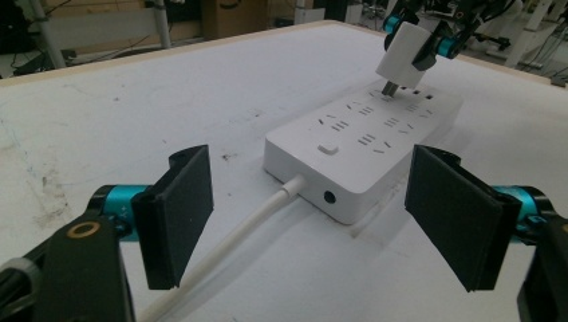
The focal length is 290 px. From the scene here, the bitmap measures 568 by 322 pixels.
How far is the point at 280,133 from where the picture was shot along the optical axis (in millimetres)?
218

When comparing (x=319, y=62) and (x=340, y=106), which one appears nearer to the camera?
(x=340, y=106)

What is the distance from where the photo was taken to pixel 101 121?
267mm

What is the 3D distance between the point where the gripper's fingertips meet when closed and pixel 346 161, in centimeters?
9.1

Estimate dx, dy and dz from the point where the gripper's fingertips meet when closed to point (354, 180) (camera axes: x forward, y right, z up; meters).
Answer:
(0.070, 0.034, -0.006)

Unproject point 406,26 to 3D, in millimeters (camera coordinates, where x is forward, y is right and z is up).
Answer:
(250, 108, 116)

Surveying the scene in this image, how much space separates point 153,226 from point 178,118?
23.1cm

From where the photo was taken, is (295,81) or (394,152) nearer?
(394,152)

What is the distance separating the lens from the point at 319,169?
0.614 feet

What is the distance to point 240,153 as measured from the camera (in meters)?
0.246

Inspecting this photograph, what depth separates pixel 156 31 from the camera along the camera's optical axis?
1813mm

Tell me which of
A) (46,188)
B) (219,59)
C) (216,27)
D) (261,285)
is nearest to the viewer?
(261,285)

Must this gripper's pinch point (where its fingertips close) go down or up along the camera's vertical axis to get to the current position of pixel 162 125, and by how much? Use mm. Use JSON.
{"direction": "up", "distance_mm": 39}

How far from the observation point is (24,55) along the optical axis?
7.085 ft

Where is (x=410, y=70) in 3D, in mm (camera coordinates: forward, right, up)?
(258, 114, 80)

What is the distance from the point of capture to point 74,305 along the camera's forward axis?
45 millimetres

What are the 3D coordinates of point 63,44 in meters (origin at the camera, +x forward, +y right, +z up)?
(1.485, -1.133, 0.594)

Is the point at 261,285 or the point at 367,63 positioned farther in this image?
the point at 367,63

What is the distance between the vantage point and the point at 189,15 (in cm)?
277.6

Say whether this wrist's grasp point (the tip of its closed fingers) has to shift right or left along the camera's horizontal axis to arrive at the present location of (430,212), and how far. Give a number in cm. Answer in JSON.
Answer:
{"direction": "right", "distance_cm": 3.7}

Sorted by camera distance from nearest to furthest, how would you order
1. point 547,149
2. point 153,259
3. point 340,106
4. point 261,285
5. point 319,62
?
point 153,259 < point 261,285 < point 340,106 < point 547,149 < point 319,62

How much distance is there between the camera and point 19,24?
2.129 m

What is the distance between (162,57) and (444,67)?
0.462 m

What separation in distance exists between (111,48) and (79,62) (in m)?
0.302

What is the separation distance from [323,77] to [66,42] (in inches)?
65.94

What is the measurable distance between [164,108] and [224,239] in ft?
0.616

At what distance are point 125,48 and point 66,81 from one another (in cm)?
241.7
